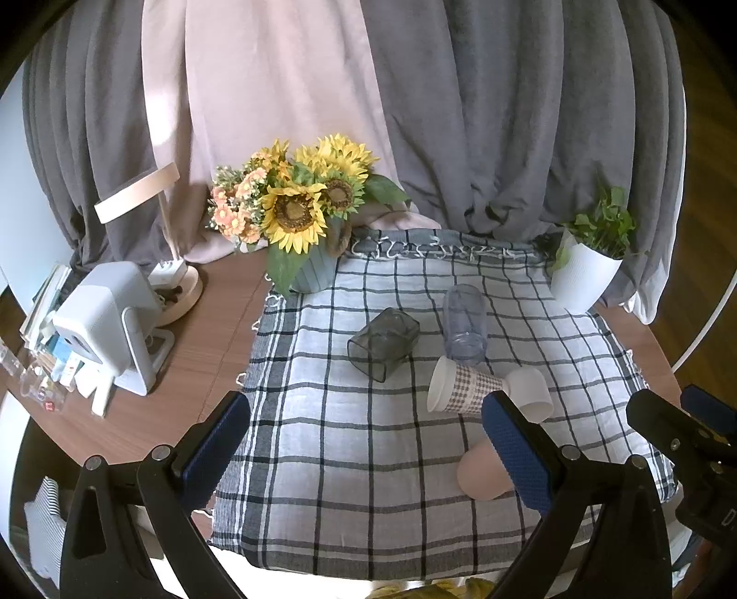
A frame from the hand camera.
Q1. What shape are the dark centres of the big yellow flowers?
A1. Round, like discs

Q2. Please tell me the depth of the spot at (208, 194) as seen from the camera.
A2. About 0.589 m from the camera.

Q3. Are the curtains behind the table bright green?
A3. No, they're grey and pale pink.

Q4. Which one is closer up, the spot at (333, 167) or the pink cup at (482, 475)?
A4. That would be the pink cup at (482, 475).

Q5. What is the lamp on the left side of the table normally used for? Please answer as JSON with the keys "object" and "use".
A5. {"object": "lamp", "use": "giving light"}

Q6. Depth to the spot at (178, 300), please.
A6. Approximately 0.483 m.

